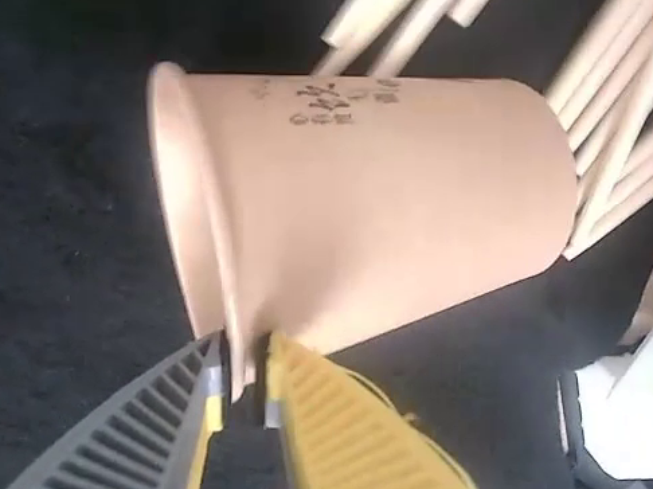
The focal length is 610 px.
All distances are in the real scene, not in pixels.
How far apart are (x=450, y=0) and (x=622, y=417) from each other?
15.9 centimetres

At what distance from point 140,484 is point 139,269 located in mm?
104

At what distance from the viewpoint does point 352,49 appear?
0.535 feet

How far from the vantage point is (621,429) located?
230 millimetres

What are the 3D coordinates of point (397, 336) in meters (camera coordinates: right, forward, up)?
(0.024, 0.212, -0.032)

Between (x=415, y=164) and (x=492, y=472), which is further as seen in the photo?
(x=492, y=472)

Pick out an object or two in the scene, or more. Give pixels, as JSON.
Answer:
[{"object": "paper cup", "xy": [375, 203]}]

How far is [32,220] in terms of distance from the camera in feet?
0.557

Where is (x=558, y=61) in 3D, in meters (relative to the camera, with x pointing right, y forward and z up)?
(0.065, 0.178, 0.051)

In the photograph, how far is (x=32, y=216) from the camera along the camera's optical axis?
170mm

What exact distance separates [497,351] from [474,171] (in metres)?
0.094

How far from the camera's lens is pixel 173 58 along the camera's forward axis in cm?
15.7

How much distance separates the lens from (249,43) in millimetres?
159

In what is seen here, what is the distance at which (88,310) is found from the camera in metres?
0.185

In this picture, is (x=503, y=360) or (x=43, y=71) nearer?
(x=43, y=71)

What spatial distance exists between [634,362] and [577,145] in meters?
0.086

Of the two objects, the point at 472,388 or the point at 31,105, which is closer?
the point at 31,105

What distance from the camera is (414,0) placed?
160 millimetres
